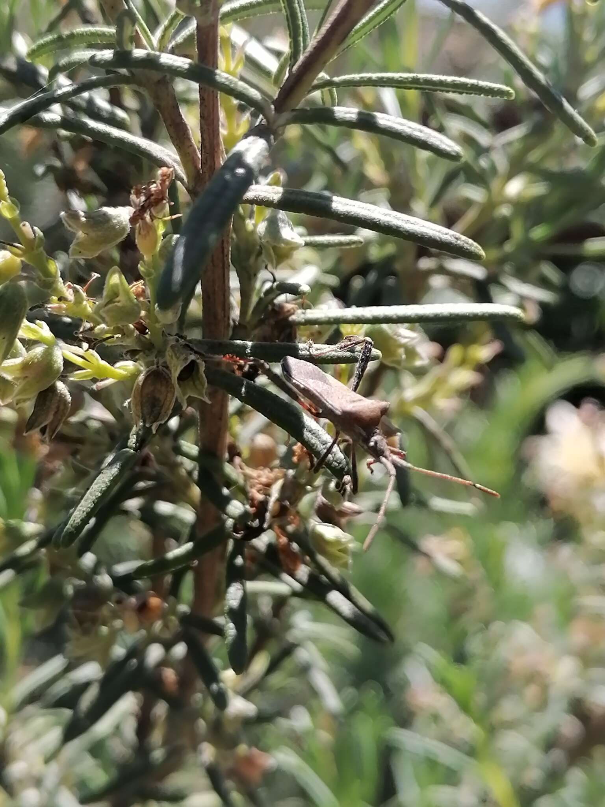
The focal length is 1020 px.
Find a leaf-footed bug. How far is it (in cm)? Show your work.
Position in the image: (356, 425)
Opposite edges: (286, 356), (498, 496)
Size in the image = √((498 - 286)² + (496 - 356)²) = 254 px
Physical size ≈ 2.3 cm
Depth = focal length × physical size / size in the image = 1020 × 2.3 / 254 = 9.2 cm
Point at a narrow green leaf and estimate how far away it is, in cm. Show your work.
Position in the image: (364, 219)
Opposite edges: (250, 188), (482, 251)
Size in the image = √((482 - 250)² + (251 - 188)²) = 240 px
Physical size ≈ 2.2 cm
Depth = focal length × physical size / size in the image = 1020 × 2.2 / 240 = 9.3 cm
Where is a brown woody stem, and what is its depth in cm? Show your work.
Position in the image: (211, 315)
Opposite edges: (211, 610), (216, 5)
Size in the image = √((216 - 211)² + (610 - 5)²) = 605 px
Physical size ≈ 5.8 cm
Depth = focal length × physical size / size in the image = 1020 × 5.8 / 605 = 9.8 cm
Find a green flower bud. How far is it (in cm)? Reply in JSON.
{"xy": [97, 229], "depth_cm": 9.1}
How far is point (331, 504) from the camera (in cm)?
10.6
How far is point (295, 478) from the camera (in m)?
0.11
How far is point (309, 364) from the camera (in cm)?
9.3
